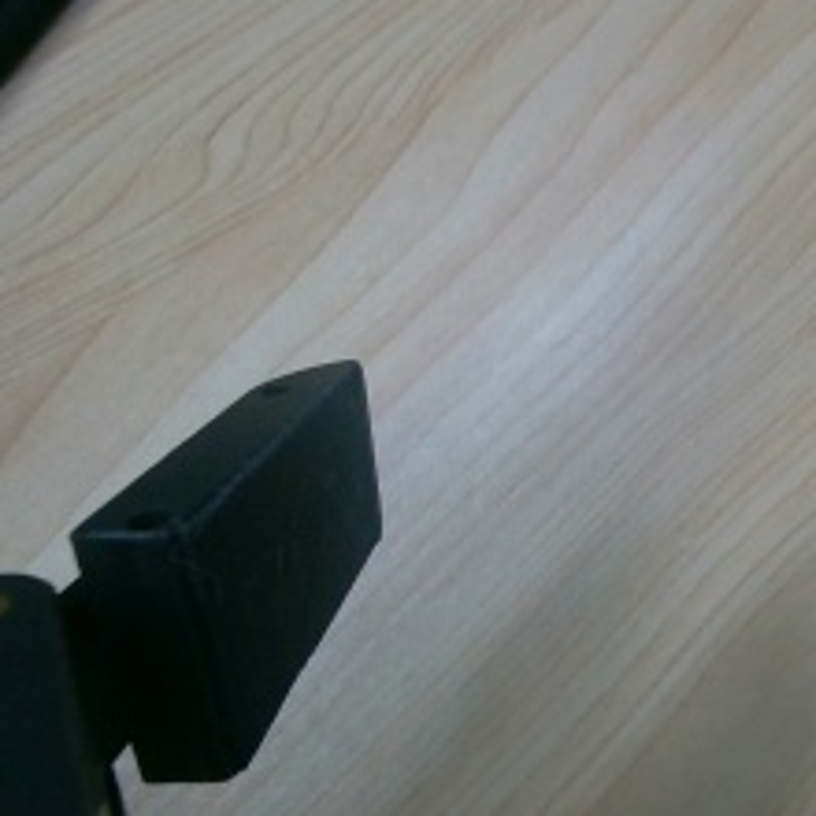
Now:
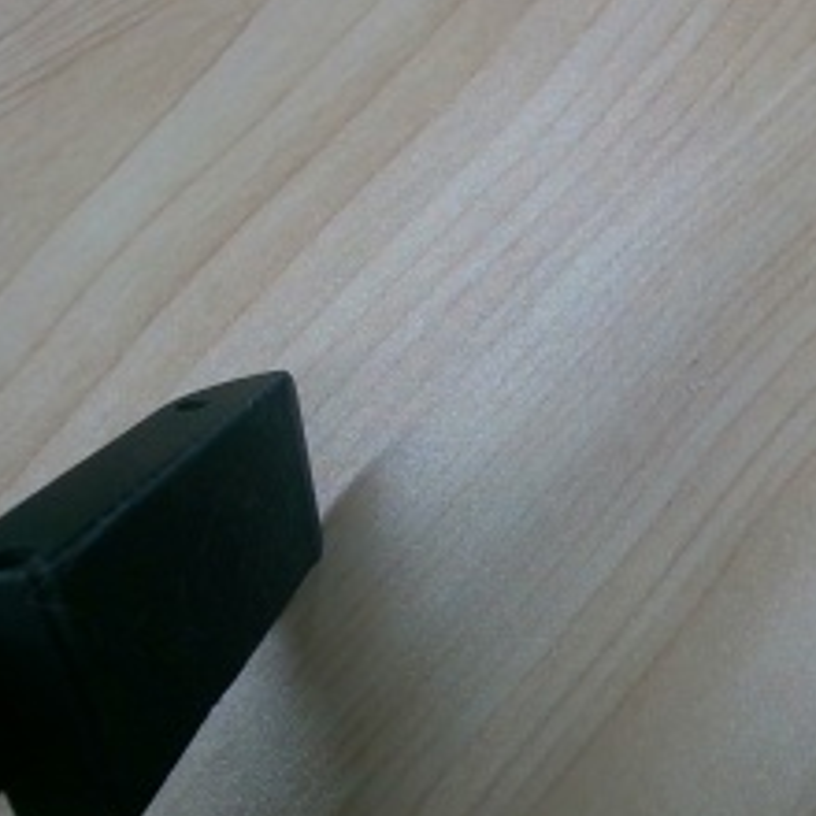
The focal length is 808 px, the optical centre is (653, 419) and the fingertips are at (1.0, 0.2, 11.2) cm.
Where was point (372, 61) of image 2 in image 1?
[448, 255]
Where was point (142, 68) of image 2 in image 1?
[267, 248]
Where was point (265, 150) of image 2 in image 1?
[360, 324]
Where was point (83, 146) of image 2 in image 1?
[218, 311]
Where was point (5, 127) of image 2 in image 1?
[158, 291]
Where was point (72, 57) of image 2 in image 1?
[212, 235]
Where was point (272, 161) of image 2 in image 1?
[365, 334]
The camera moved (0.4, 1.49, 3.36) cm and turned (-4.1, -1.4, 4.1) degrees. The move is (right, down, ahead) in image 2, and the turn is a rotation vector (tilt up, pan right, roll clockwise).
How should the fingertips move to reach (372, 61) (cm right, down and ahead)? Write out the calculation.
Match in image 1: (448, 255)
Lens distortion: small
With the camera's turn undone = (448, 255) rotated by (4.1, 1.4, -4.1) degrees = (452, 210)
Disparity in y = 210 − 61 = 149 px
Pixels from centre = 210 − 419 = -209 px
Depth = (focal length × move down − pixels from centre × move ahead) ÷ disparity = (808 × 1.49 − (-209) × 3.36) ÷ 149 = (1203.92 − (-702.24)) ÷ 149 = 1906.16 ÷ 149 = 12.8 cm
Right of the camera = (x − centre x) × depth ÷ focal length = (372 − 653) × 12.8 ÷ 808 = -4.5 cm
Down from the camera = (y − centre y) × depth ÷ focal length = (61 − 419) × 12.8 ÷ 808 = -5.7 cm
Offset = (right, down, depth) − fingertips = (-4.5, -5.7, 12.8) − (1.0, 0.2, 11.2) = (-5.5, -5.9, 1.6) cm
Between the fingers? no
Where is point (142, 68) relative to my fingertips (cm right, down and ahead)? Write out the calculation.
Match in image 1: (267, 248)
Lens distortion: small
With the camera's turn undone = (267, 248) rotated by (4.1, 1.4, -4.1) degrees = (272, 217)
Disparity in y = 217 − 68 = 149 px
Pixels from centre = 217 − 419 = -202 px
Depth = (focal length × move down − pixels from centre × move ahead) ÷ disparity = (808 × 1.49 − (-202) × 3.36) ÷ 149 = (1203.92 − (-678.72)) ÷ 149 = 1882.64 ÷ 149 = 12.6 cm
Right of the camera = (x − centre x) × depth ÷ focal length = (142 − 653) × 12.6 ÷ 808 = -8.0 cm
Down from the camera = (y − centre y) × depth ÷ focal length = (68 − 419) × 12.6 ÷ 808 = -5.5 cm
Offset = (right, down, depth) − fingertips = (-8.0, -5.5, 12.6) − (1.0, 0.2, 11.2) = (-9.0, -5.7, 1.4) cm
Between the fingers? no
